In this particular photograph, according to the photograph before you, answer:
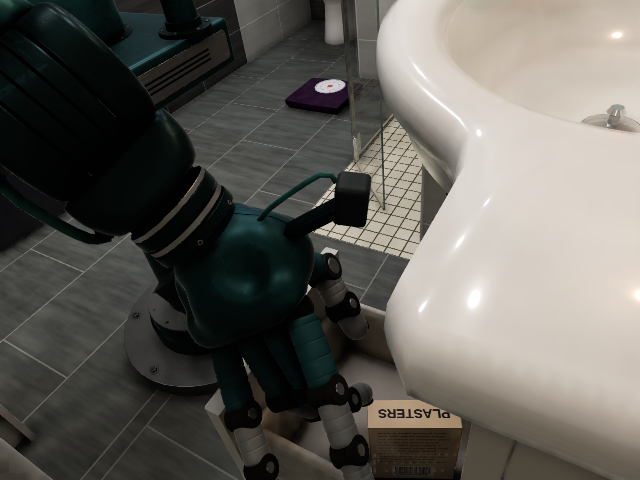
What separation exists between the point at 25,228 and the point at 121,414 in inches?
38.85

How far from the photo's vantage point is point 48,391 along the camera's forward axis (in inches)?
48.77

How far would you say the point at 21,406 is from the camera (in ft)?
3.982

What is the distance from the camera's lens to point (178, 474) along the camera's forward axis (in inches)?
40.71

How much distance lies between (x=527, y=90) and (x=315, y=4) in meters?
3.106

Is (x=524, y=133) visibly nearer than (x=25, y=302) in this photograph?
Yes

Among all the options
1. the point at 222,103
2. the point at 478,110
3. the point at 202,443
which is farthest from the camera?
the point at 222,103

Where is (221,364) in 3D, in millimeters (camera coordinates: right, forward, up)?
(-63, 298, -80)

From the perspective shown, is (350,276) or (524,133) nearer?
(524,133)

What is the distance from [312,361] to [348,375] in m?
0.283

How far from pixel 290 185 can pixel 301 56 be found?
1360mm

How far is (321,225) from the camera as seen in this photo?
256 millimetres

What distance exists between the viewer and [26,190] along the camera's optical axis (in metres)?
1.724

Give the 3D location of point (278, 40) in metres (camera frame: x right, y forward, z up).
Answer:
(-0.275, 3.076, 1.320)

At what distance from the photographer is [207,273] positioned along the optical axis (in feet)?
0.859

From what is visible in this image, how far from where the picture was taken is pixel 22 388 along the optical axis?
1.256 meters

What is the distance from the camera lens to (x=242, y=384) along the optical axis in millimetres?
297

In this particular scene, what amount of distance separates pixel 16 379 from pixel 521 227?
1476 mm

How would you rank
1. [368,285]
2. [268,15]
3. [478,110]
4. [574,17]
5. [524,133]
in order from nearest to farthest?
1. [524,133]
2. [478,110]
3. [574,17]
4. [368,285]
5. [268,15]

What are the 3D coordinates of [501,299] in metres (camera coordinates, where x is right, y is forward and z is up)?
(0.065, 0.168, -0.021)

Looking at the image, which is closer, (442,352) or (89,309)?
(442,352)

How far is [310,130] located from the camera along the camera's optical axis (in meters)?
2.133

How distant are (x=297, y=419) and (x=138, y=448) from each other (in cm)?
79.3
